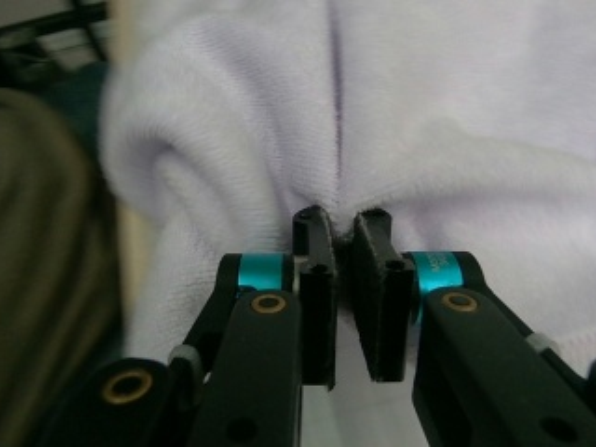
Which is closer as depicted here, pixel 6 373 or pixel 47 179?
pixel 6 373

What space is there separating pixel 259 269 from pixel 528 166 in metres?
0.089

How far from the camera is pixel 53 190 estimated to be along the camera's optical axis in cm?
24.8

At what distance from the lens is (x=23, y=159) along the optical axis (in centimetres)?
24.2

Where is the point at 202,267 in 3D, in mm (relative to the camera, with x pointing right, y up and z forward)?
(-31, -14, 130)

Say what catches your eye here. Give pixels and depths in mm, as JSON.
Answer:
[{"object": "towel", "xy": [460, 120], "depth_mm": 152}]

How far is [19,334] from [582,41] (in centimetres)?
30.0

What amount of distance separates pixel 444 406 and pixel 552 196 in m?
0.089

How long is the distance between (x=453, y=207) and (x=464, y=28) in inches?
3.38

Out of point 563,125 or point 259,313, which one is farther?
point 563,125

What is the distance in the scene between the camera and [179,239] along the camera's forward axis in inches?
5.36

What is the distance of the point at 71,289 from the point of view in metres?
0.234

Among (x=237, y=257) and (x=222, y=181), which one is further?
(x=222, y=181)

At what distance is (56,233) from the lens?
9.37 inches

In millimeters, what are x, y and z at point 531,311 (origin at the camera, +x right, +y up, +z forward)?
(67, -25, 115)

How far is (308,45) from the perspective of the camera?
139mm

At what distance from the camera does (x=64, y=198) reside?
0.254m

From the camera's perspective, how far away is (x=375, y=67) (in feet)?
0.456
